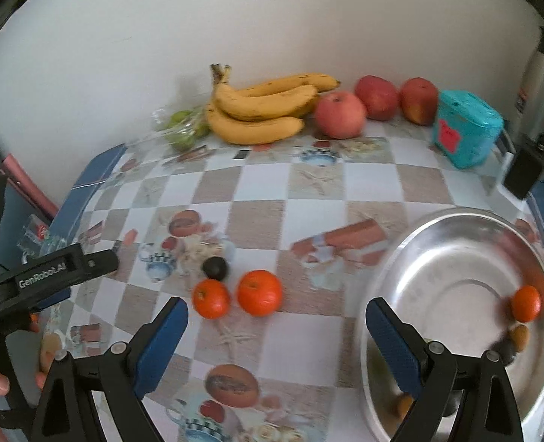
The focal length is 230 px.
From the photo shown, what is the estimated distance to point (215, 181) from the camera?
0.312 metres

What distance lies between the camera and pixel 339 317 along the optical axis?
17.8 cm

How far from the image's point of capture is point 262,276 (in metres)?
0.186

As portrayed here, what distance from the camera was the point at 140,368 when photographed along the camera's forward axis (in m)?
0.058

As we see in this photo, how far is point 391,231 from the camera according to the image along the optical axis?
209mm

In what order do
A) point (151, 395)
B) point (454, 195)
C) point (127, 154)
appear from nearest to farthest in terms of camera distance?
point (151, 395) → point (454, 195) → point (127, 154)

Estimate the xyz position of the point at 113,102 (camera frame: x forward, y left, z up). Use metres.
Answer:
(0.454, 0.429, 0.329)

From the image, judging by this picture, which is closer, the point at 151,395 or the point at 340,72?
the point at 151,395

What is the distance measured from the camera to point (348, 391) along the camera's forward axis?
0.139 m

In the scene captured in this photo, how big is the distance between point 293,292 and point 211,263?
8.3cm

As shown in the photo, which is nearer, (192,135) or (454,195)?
(454,195)

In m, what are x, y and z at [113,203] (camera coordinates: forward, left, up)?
(0.363, 0.300, 0.038)

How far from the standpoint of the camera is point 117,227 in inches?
12.85

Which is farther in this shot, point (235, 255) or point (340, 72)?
point (340, 72)

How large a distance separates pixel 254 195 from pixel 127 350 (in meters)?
0.229

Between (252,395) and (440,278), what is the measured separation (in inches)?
7.81

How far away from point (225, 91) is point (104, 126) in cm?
47.7

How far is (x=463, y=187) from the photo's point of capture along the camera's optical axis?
0.213 metres

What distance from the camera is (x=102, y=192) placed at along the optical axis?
1.318ft

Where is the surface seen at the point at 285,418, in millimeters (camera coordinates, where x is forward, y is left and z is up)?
(136, -10, -159)

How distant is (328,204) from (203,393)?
23.1cm

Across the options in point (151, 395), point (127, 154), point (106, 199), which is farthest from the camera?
point (127, 154)

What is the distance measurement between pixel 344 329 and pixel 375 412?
7.8 cm
